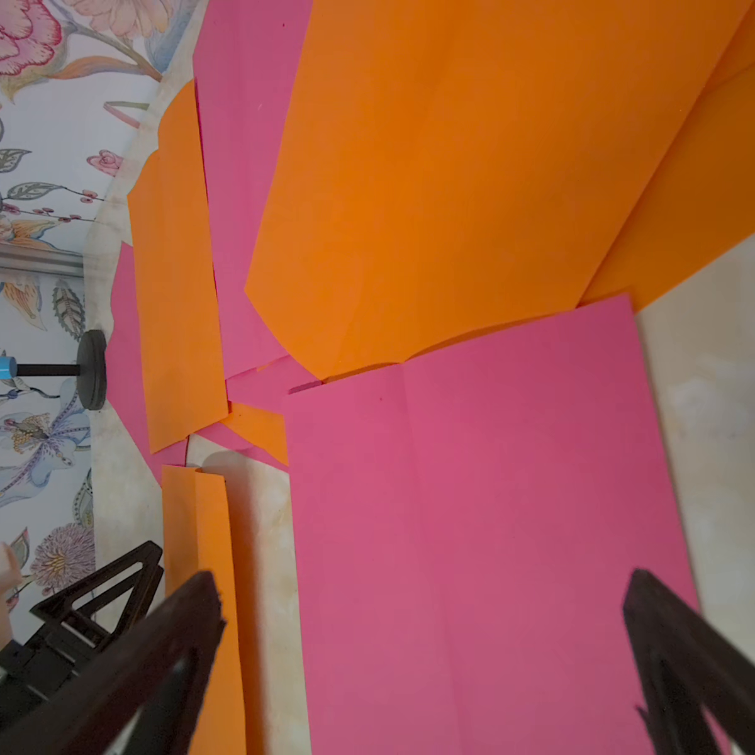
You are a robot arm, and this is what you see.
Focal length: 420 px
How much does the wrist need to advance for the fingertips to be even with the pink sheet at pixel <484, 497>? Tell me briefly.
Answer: Approx. 74 mm.
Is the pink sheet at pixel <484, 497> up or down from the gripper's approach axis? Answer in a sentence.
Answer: Move the gripper down.
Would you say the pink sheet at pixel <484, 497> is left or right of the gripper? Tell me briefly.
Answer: Right, that's it.
